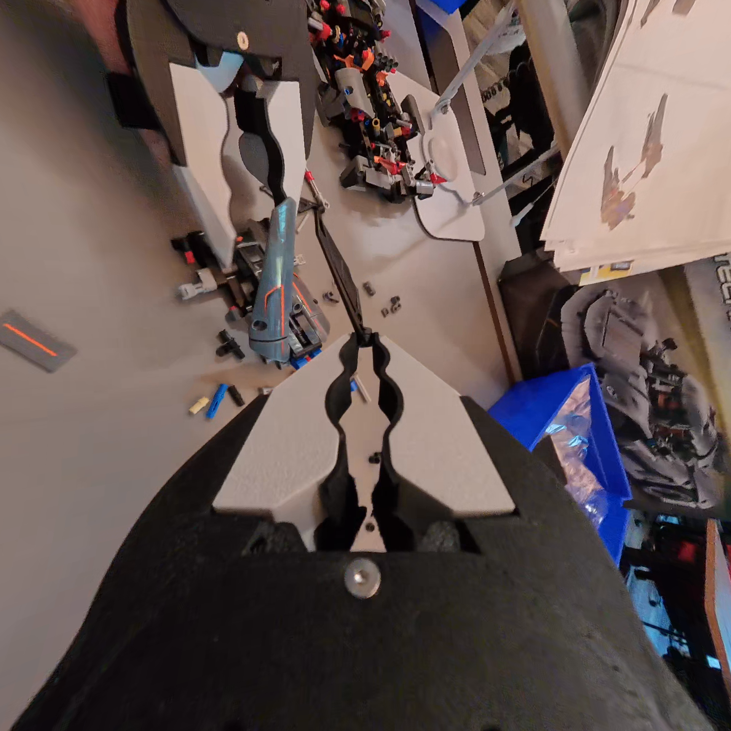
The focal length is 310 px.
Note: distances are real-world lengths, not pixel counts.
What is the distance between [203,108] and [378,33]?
30.2 centimetres

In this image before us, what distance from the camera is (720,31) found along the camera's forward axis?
255 mm

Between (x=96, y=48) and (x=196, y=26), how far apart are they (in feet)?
0.424

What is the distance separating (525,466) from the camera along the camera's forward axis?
0.239 feet

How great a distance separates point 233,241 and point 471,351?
33.0cm

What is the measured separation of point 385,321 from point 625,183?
0.896ft

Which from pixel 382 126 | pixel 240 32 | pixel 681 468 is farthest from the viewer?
pixel 681 468

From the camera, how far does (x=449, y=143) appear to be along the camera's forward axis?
466mm

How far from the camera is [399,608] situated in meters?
0.046

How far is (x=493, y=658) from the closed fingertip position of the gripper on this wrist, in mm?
125

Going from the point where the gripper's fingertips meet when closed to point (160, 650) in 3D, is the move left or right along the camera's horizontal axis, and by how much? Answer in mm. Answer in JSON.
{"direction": "left", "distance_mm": 28}

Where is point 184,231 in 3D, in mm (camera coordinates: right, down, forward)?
(-128, -94, 216)

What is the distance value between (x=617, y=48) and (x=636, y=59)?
25 millimetres

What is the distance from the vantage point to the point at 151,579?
0.172ft

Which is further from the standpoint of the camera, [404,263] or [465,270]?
[465,270]

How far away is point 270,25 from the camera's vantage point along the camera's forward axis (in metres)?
0.156

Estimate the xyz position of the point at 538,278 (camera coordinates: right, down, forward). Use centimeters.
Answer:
(26.0, -13.0, 46.1)

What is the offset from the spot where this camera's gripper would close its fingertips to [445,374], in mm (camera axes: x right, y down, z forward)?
(99, 25, 228)

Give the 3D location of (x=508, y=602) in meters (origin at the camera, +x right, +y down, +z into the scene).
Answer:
(0.022, 0.036, 0.047)

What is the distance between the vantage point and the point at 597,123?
263 millimetres

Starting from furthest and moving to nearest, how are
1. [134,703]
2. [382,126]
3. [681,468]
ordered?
[681,468] → [382,126] → [134,703]

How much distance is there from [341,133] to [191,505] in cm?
38.5

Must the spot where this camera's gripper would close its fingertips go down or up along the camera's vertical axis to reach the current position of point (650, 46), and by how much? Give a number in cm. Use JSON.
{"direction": "up", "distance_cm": 23.4}

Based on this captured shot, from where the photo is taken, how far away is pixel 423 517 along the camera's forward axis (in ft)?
0.226

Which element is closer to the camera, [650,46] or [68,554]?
[68,554]

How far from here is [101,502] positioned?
6.60 inches

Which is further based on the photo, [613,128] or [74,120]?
[613,128]
